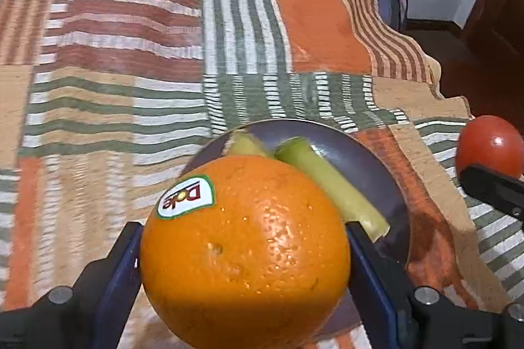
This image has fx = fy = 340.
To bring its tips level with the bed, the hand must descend 12cm.
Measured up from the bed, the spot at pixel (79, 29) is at 6cm.
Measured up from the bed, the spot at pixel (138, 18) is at 5cm.
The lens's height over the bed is 24cm.
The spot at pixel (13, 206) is 0cm above the bed.
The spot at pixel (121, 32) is 4cm above the bed.
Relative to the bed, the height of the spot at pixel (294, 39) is 2cm.
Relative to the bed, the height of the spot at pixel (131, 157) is 0cm.
